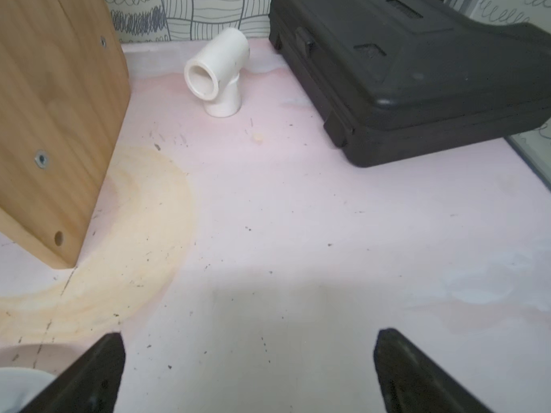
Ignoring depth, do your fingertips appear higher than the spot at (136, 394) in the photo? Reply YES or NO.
YES
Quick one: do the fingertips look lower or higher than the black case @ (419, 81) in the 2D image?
lower
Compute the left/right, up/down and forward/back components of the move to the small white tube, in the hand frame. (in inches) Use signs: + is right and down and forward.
(-1.2, -2.8, +6.6)
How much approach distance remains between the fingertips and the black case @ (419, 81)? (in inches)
5.2
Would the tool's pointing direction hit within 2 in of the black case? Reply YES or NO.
NO
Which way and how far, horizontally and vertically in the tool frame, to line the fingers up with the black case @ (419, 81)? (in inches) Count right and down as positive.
(+4.6, -2.7)
